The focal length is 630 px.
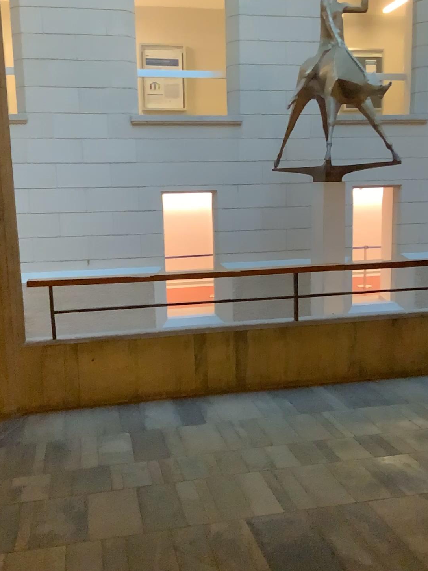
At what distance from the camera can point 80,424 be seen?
13.7 feet

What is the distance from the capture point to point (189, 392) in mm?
4727

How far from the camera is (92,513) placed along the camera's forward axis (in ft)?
9.88

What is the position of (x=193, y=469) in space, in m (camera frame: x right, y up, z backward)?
(-0.12, -1.01, -3.47)

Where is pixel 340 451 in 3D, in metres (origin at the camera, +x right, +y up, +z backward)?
(0.74, -0.96, -3.64)

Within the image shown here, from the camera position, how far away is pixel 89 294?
4619 millimetres

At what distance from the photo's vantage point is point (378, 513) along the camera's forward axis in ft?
9.62

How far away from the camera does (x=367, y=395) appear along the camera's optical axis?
463 centimetres

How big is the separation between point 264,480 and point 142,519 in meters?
0.70

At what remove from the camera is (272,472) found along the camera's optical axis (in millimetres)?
3401

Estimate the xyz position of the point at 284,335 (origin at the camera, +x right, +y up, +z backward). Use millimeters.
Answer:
(550, -394, -4874)

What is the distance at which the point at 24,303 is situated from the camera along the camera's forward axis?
446 cm

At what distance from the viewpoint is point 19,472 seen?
3490 millimetres
